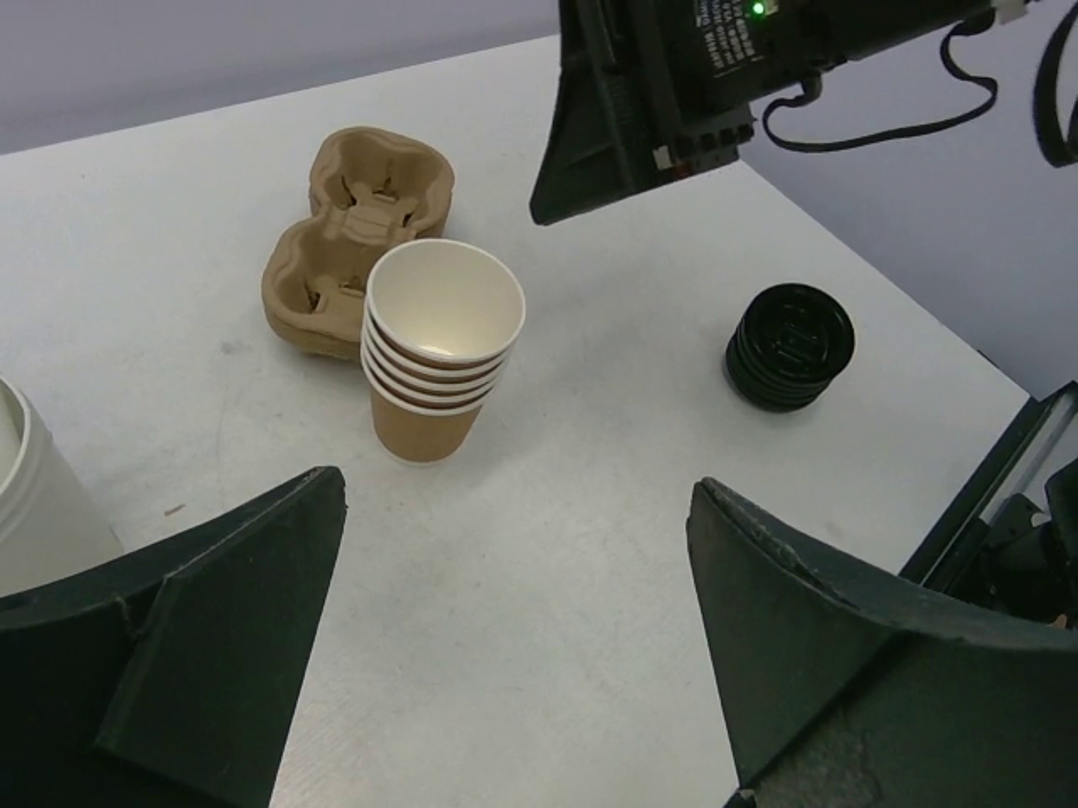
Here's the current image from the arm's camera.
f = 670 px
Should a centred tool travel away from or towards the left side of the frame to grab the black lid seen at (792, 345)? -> Away from
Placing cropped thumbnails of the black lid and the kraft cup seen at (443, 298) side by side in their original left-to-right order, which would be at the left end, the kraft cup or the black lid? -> The kraft cup
